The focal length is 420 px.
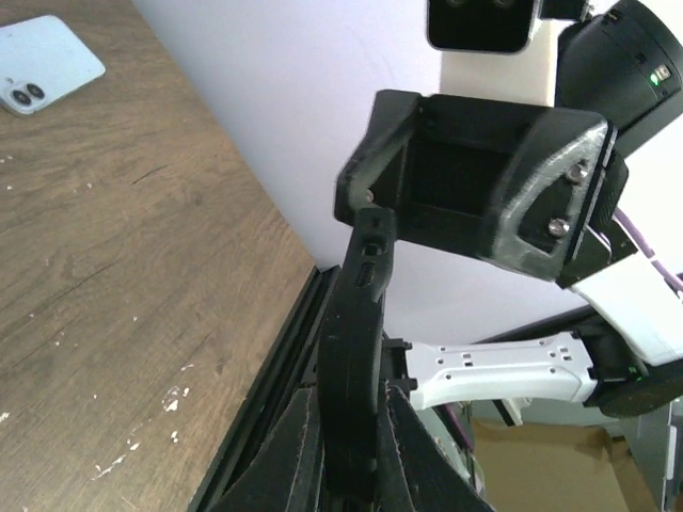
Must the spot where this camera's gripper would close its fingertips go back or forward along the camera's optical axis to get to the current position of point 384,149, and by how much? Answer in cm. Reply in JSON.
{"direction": "forward", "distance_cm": 5.3}

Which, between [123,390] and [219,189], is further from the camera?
[219,189]

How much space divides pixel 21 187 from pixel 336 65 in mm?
442

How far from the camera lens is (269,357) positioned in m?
0.52

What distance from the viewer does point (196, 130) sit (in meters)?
0.59

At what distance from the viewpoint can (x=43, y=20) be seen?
1.401 ft

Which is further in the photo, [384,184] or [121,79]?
[121,79]

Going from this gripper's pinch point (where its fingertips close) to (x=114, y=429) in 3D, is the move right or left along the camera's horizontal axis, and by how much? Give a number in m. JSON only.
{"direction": "left", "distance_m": 0.182}

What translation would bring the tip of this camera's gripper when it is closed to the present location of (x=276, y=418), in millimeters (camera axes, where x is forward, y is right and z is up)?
(387, -80, -149)

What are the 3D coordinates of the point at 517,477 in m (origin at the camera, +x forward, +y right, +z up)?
(3.067, 1.269, -1.613)

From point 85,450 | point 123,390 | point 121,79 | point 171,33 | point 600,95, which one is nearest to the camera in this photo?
point 600,95

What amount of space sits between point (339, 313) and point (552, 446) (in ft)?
12.29

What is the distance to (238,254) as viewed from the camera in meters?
0.55

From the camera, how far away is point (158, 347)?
39.0 cm

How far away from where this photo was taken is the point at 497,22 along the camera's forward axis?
0.521 ft

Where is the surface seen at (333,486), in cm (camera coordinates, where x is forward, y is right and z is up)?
(8.4, -0.3, -4.6)

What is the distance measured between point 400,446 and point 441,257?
0.70 metres

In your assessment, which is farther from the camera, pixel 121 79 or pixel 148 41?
pixel 148 41

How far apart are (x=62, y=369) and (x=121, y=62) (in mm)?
386

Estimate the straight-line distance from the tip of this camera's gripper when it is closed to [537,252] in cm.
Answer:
9.9

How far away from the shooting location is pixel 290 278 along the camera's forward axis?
2.089 feet

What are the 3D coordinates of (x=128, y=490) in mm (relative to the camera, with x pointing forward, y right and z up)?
(315, -166, -176)

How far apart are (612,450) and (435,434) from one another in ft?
10.03

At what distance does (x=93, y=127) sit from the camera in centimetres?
43.1

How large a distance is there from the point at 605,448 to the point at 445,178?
3.73 metres

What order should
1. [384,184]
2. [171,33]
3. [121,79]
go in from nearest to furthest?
[384,184] → [121,79] → [171,33]

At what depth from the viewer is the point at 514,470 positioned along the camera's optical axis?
3111mm
